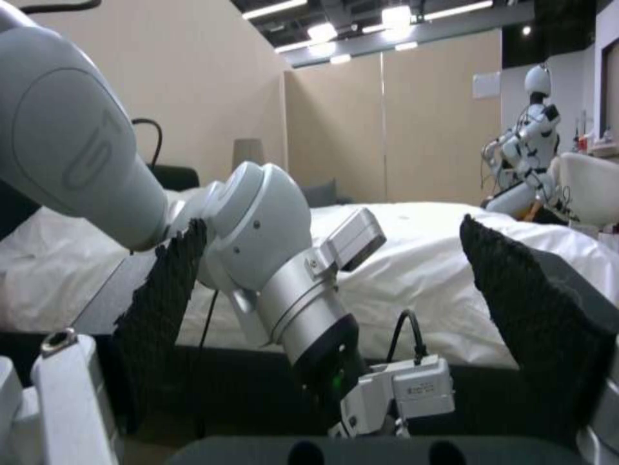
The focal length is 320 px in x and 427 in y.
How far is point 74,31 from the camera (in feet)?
5.150

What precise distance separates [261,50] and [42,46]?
342.9 centimetres

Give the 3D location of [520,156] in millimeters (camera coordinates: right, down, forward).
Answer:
(1499, -412, 2225)

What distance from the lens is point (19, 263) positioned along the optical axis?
101.7 centimetres

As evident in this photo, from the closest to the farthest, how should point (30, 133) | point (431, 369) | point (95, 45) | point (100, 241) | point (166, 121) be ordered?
point (30, 133), point (431, 369), point (100, 241), point (95, 45), point (166, 121)

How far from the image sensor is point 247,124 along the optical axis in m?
3.156

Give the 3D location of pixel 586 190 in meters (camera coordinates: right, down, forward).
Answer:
(1.930, -0.225, 2.183)

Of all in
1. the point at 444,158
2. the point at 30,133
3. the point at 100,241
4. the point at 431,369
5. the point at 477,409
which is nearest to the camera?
the point at 30,133

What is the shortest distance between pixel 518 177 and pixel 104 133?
8.692 ft

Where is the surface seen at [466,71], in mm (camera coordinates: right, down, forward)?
(1637, -1276, 3276)

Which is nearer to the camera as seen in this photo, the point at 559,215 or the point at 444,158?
the point at 559,215

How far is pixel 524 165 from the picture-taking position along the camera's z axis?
2.224 meters

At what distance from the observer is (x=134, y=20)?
6.274 feet

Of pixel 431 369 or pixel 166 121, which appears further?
pixel 166 121

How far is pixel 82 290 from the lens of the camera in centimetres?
92.8

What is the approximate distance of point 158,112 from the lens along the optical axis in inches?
82.52

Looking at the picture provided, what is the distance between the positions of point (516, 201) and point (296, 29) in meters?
4.744

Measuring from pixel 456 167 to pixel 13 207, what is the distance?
3450 millimetres

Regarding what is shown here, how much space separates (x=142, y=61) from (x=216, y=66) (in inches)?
30.99

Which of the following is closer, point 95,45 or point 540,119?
point 95,45

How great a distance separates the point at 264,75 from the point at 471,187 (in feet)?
7.853

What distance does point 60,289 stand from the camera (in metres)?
0.934

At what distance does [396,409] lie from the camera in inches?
14.94
